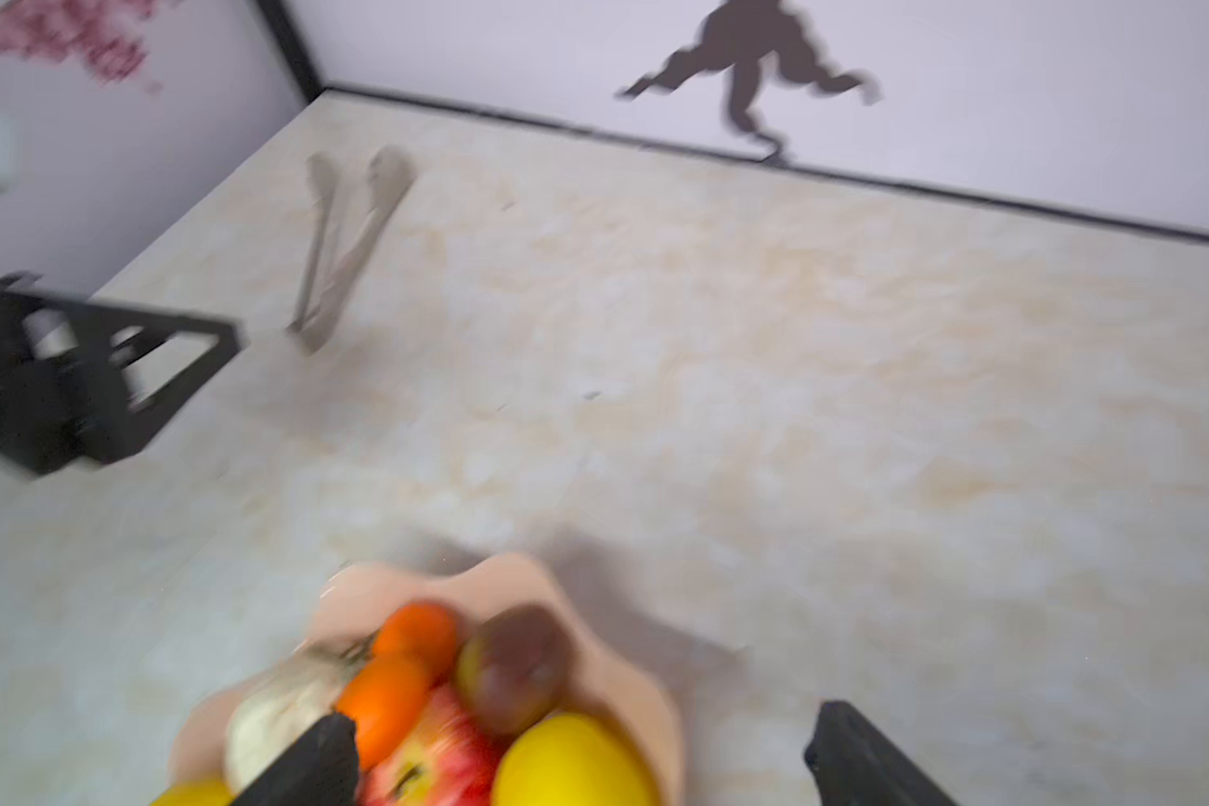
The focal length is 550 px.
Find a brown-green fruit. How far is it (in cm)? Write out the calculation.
Position in the image: (516, 657)
Opposite edges: (465, 702), (566, 634)
Span in pixels = √((566 - 465)² + (702 - 634)²) = 122 px
Real span ≈ 5.5 cm
Depth = focal length × real span / span in pixels = 550 × 5.5 / 122 = 24.8 cm
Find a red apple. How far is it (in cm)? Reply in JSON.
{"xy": [424, 805], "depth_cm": 23.1}
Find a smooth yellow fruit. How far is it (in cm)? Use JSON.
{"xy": [575, 802], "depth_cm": 20.2}
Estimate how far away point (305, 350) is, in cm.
47.8
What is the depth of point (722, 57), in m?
0.525
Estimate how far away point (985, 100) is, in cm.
46.0
